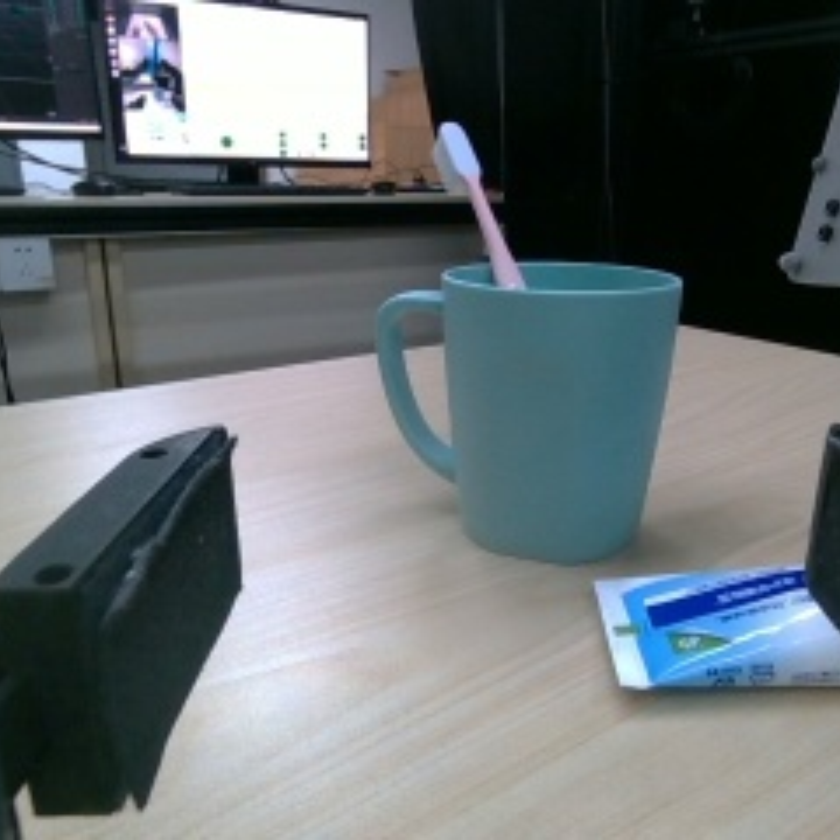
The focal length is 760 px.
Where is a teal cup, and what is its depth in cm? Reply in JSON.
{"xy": [558, 344], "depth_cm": 24.6}
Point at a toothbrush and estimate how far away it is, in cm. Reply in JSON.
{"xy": [456, 159], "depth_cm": 32.1}
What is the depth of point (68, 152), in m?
1.67
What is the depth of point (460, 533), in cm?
30.3
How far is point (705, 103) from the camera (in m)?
1.46
